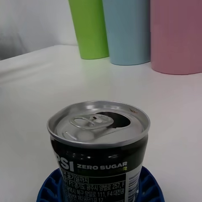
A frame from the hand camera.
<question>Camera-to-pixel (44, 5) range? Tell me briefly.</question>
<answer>Maybe 104.1 cm.</answer>
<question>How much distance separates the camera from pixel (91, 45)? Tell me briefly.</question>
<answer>Maybe 61.5 cm.</answer>
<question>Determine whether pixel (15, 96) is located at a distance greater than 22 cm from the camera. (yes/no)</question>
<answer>yes</answer>
